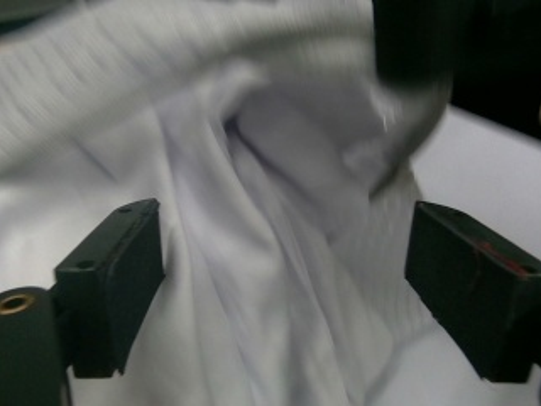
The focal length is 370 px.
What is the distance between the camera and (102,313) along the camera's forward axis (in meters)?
0.063

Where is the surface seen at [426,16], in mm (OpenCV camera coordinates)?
(31, -38, 75)

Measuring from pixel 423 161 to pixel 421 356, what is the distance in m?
0.151

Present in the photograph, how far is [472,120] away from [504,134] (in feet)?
0.090

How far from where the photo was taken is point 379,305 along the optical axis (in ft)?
0.620

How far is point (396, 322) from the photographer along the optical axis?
0.189 m

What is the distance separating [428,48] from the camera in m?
0.078

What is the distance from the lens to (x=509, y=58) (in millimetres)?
78

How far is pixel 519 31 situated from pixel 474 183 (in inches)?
8.67

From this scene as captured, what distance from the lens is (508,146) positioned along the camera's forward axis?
312mm

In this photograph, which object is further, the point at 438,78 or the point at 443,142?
the point at 443,142

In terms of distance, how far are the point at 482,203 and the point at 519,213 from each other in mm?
25

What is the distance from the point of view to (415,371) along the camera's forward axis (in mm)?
177

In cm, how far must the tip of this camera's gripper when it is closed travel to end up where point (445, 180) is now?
20.1

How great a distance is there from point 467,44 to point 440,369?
157mm

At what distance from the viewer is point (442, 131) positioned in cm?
31.4

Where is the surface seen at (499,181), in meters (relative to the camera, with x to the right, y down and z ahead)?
(0.168, -0.015, 0.278)

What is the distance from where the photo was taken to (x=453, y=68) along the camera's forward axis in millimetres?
79

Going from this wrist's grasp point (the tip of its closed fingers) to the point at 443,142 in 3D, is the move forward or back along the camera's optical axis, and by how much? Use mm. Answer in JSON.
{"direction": "forward", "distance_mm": 189}

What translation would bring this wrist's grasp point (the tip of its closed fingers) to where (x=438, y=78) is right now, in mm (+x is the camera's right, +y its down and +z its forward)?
(33, -34, -33)

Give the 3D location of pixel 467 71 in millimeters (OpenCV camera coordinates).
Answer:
(41, -28, 80)
